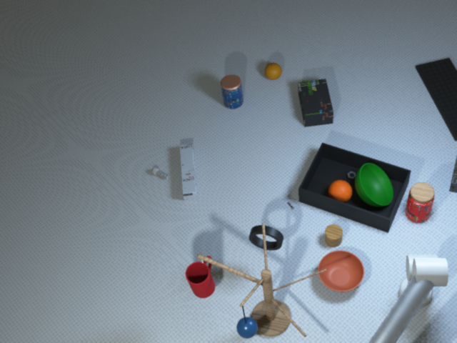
What distance is the jar at (x=420, y=202) from the camera at?
[1] 4.4 metres [2] 1.0 metres [3] 2.1 metres
[3]
What distance is the point at (x=278, y=264) from the camera at?
[1] 2.1 metres [2] 1.4 metres
[1]
What distance is the ball at (x=247, y=327) from the camera at?
[1] 1.1 metres [2] 5.0 metres [3] 3.0 metres [4] 1.8 metres
[4]
What distance is the bowl at (x=373, y=185) from the camera at?
[1] 0.5 metres [2] 1.0 metres [3] 2.2 metres [4] 0.2 metres
[3]
What distance is the point at (x=231, y=197) from the camera at?
[1] 4.9 metres [2] 2.3 metres [3] 1.0 metres
[2]
